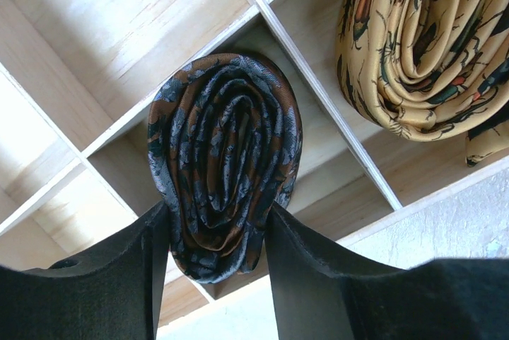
[request] More than 9.5 centimetres wide: is that true of the fabric seen at column 226, row 127?
[reply] nope
[request] Estimate depth: the fabric seen at column 226, row 127.
[reply] 12.7 centimetres
[request] Please, the length of the fabric seen at column 226, row 127?
[reply] 8.9 centimetres
[request] Distance of the wooden tray from the lens?
[reply] 16.2 centimetres
